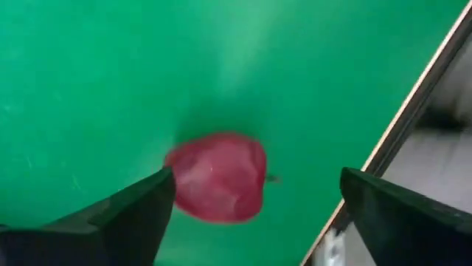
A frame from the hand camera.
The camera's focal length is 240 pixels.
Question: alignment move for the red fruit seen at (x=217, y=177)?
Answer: 22 mm left, then 14 mm down

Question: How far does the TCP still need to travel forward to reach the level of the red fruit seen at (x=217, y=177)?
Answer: 23 mm

